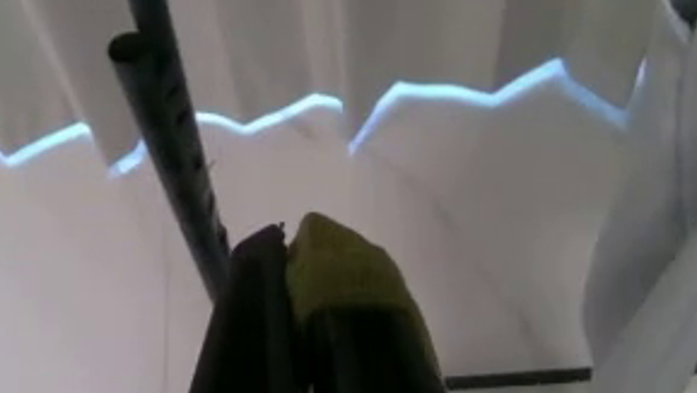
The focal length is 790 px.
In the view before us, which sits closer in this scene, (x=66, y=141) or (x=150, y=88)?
(x=150, y=88)

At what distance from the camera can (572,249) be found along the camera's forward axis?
1224mm

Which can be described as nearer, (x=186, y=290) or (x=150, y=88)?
(x=150, y=88)

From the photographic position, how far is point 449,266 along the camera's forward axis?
1.219 m

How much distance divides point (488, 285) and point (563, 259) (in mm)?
118

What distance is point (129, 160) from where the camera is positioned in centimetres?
134.1

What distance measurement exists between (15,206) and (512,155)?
0.833 metres

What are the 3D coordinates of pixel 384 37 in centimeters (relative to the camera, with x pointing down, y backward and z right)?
(-24.4, -126.9, 5.1)

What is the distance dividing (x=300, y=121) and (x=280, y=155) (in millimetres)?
77

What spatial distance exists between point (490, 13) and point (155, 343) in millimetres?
707

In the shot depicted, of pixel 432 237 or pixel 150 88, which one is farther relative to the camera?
pixel 432 237

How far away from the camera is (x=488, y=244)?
1238 mm

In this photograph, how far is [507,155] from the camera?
4.360 feet

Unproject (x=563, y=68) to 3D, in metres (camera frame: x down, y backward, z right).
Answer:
(-0.206, -1.387, 0.346)

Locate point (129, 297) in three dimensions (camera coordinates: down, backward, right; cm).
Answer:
(15.8, -118.8, -34.3)

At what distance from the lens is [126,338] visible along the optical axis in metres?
1.146

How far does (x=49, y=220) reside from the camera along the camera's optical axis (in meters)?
1.272

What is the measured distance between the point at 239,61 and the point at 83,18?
25.8 centimetres

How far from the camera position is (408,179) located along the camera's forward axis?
51.74 inches

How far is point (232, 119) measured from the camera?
1388 millimetres

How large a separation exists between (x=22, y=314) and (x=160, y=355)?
0.794 feet
